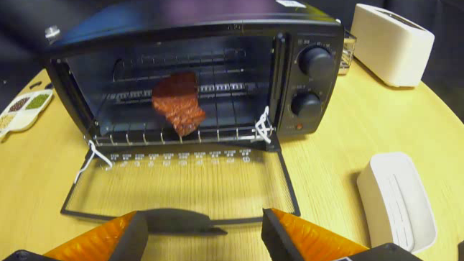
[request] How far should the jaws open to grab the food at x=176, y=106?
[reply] Close to 4.9 centimetres.
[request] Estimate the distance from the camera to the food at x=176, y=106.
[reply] 27.0 centimetres from the camera.
